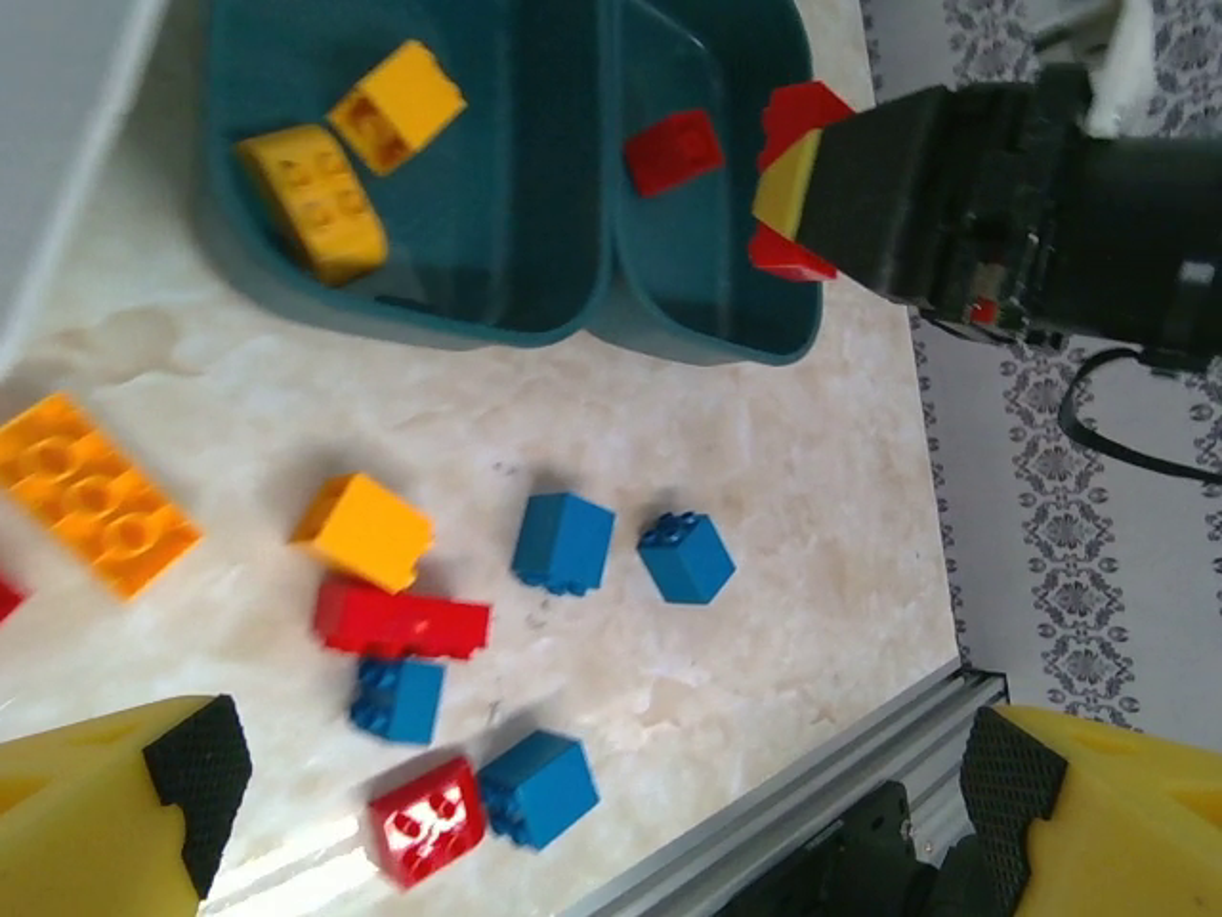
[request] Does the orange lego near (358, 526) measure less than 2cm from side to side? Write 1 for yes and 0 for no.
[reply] 0
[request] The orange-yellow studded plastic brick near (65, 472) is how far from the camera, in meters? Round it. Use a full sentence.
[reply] The orange-yellow studded plastic brick near (65, 472) has a depth from the camera of 0.23m.
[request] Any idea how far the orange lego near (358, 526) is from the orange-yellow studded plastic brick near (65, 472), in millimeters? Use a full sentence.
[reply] The distance from the orange lego near (358, 526) to the orange-yellow studded plastic brick near (65, 472) is 93mm.
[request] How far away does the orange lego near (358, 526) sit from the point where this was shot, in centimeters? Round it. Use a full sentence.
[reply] The distance from the camera to the orange lego near (358, 526) is 28cm.
